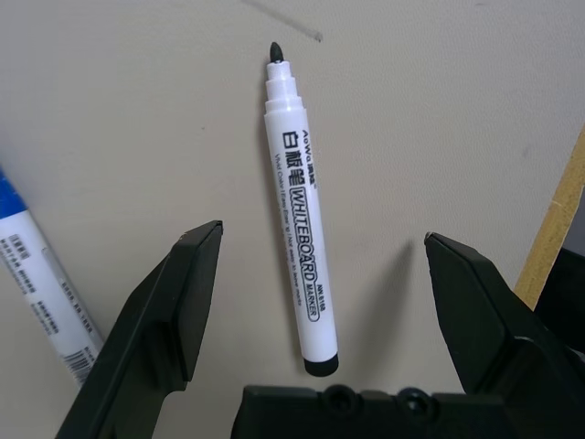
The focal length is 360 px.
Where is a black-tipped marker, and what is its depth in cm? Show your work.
Position in the image: (300, 266)
Edge pixels: (274, 42), (324, 375)
Apparent size = sqrt((324 - 274)**2 + (375 - 42)**2) = 337 px
True size ~ 12.5 cm
Depth = focal length * true size / apparent size = 360 * 12.5 / 337 = 13.4 cm
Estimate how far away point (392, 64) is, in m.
0.125
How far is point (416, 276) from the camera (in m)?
0.147
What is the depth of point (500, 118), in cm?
13.2
